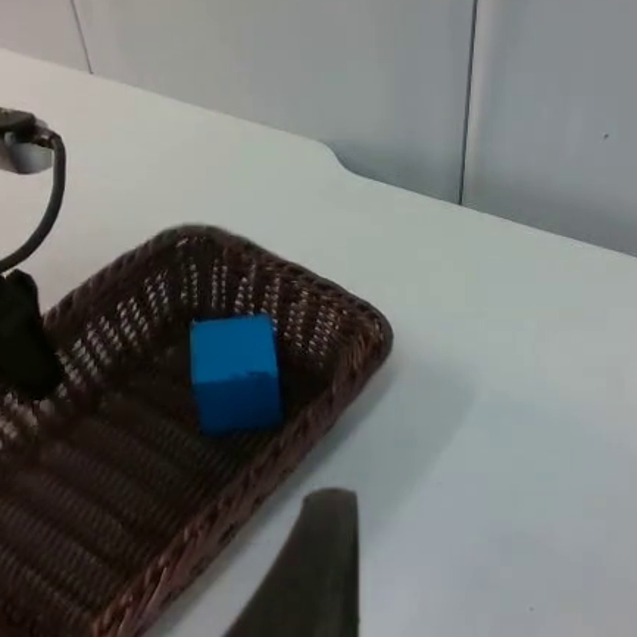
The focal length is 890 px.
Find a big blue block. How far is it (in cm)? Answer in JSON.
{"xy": [234, 368], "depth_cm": 51.9}
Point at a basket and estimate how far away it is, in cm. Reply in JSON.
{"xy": [61, 515], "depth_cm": 51.7}
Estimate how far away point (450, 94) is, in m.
0.700
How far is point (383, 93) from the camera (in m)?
0.731
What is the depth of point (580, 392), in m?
0.591
